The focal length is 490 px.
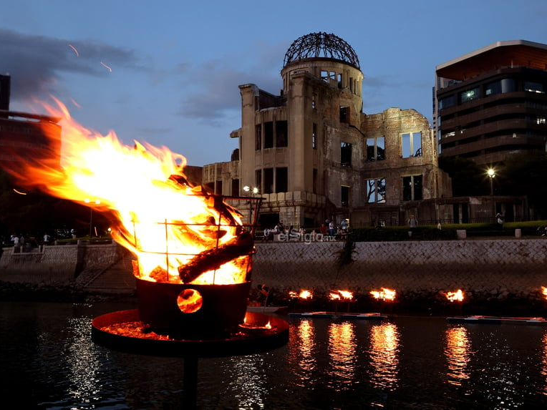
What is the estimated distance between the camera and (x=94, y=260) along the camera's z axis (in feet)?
146

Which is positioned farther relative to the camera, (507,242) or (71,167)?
(507,242)

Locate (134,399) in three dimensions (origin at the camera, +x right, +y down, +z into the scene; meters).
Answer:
(-3.44, 4.84, 12.25)

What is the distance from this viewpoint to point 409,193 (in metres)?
62.1

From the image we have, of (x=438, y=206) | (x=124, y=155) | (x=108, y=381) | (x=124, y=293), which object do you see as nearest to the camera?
(x=124, y=155)

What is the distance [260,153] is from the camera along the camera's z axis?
5313 cm

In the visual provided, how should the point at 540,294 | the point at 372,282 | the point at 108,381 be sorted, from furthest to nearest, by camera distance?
the point at 372,282, the point at 540,294, the point at 108,381

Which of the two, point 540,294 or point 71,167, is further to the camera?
point 540,294

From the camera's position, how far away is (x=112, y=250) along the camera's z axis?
143 ft

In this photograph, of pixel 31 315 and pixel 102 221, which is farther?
pixel 102 221

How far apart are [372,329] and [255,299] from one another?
12.9 metres

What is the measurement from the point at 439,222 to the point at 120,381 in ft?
111

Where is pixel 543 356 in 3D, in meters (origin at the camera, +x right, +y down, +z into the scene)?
(9.05, 5.08, 16.46)

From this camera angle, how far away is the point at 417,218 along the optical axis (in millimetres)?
47345

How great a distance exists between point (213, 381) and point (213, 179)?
4744cm

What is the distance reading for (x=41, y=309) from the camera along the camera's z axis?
34.1 metres

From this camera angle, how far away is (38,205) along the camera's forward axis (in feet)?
184

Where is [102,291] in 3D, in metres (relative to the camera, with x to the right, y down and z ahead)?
(-13.83, 7.01, 39.97)

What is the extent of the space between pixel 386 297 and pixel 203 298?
83.3ft

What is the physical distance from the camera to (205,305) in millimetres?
6387

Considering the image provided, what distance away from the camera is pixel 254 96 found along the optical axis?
54.4 meters

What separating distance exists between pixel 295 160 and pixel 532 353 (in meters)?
36.2

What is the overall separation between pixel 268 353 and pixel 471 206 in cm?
3474
